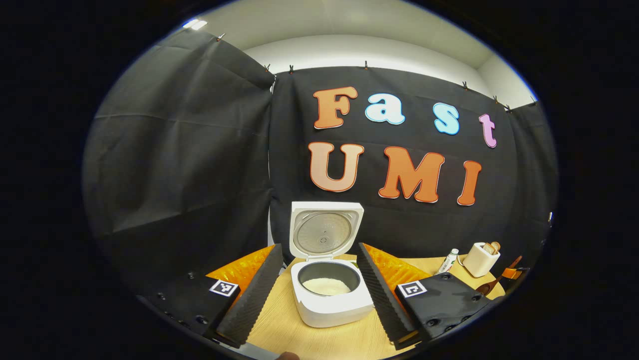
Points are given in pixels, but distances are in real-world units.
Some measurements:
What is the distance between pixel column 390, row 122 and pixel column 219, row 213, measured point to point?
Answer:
Roughly 99cm in a straight line.
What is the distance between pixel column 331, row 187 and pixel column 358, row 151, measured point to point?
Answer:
Roughly 25cm in a straight line.
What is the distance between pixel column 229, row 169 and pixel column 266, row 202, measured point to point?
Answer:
Roughly 36cm in a straight line.
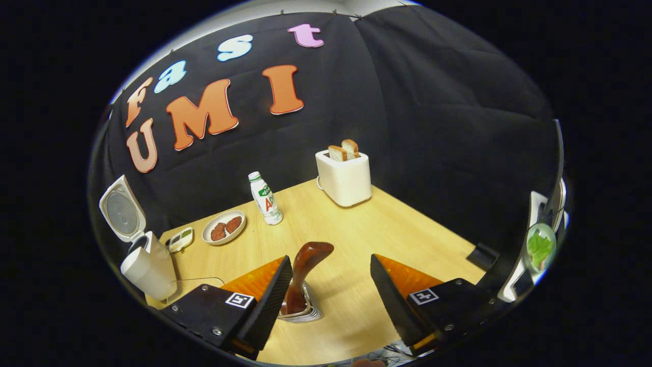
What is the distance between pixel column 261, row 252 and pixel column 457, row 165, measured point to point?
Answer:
Roughly 84cm in a straight line.
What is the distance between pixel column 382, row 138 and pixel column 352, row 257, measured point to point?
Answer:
Roughly 82cm in a straight line.
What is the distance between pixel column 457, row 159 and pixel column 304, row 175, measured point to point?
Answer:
Roughly 77cm in a straight line.
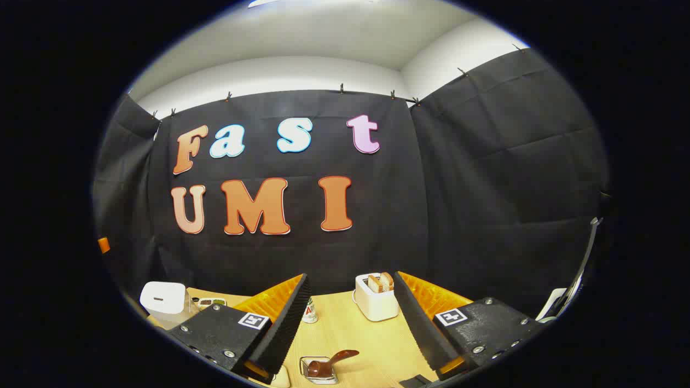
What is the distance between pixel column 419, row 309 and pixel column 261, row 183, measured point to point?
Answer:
Roughly 88cm in a straight line.
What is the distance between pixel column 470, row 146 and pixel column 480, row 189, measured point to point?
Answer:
Roughly 25cm in a straight line.
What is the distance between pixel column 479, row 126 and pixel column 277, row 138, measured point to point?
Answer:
Roughly 106cm in a straight line.
